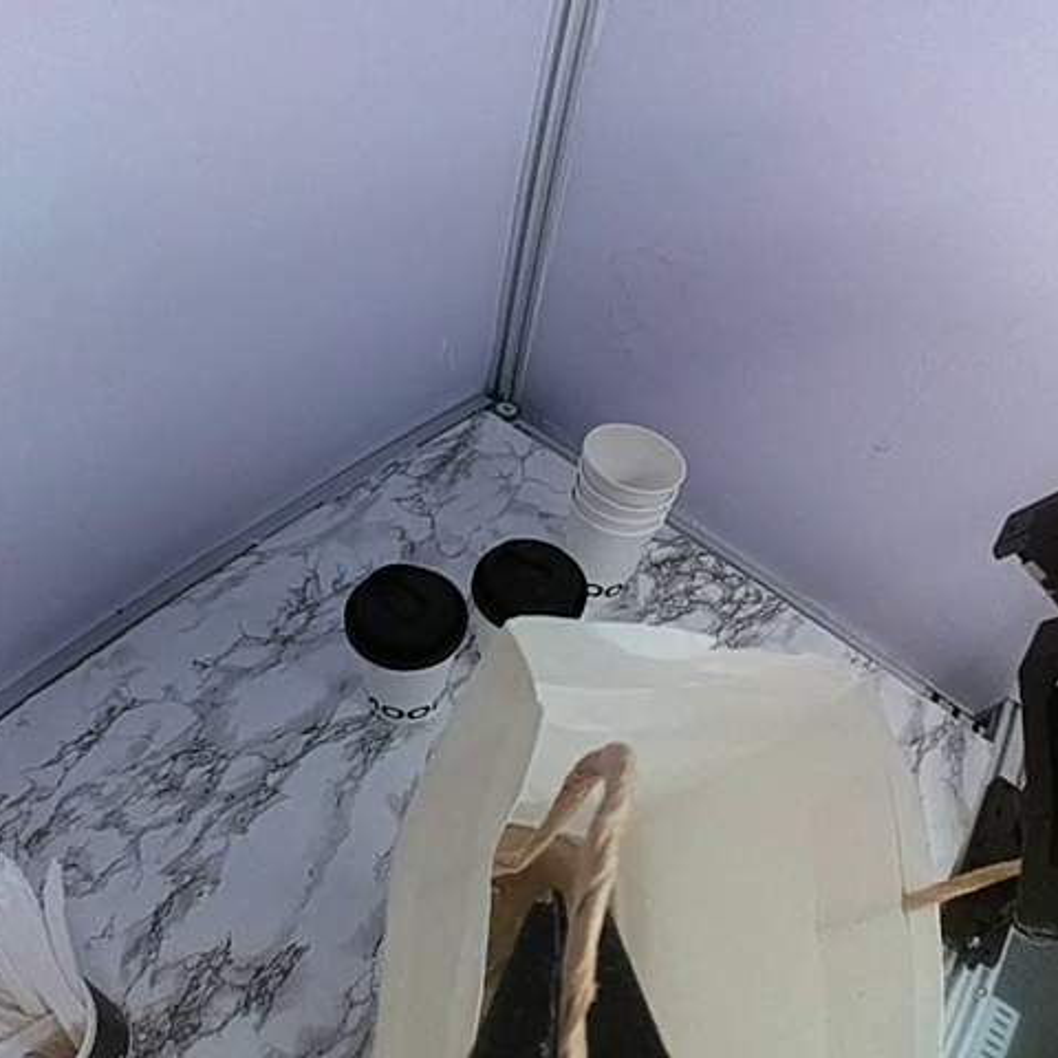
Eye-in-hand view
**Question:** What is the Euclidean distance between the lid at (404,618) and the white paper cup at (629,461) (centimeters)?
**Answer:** Just about 24.0 cm.

